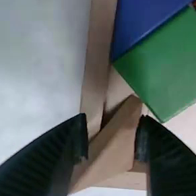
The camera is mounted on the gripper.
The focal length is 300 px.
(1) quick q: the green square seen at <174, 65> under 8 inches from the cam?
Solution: Yes
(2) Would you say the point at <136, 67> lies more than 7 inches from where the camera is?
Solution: No
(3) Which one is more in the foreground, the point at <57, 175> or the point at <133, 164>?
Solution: the point at <57, 175>
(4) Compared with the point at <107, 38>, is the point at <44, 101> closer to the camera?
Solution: No
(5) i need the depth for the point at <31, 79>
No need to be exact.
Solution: The point at <31, 79> sits about 5 inches away.
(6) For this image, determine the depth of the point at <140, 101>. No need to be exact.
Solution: Roughly 5 inches.
